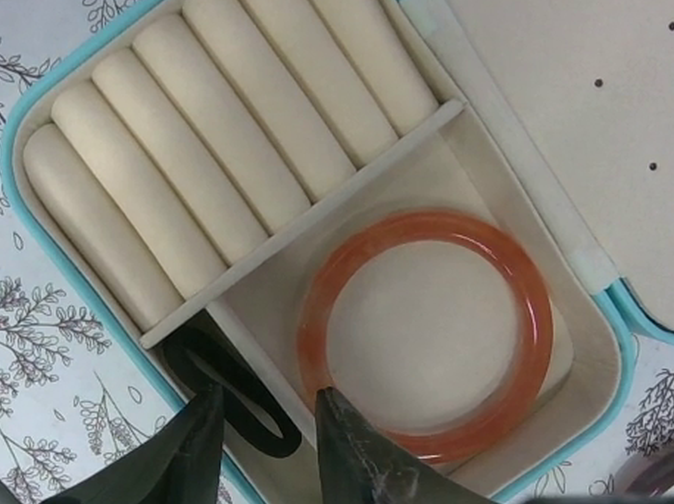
<question>right or left: where does the case at (498, 157) have to go to get to the lid at (612, 62)?</question>
<answer>right</answer>
<question>in the photo, does the case at (498, 157) have to go down or up to get to the lid at (612, 62)?</question>
<answer>up</answer>
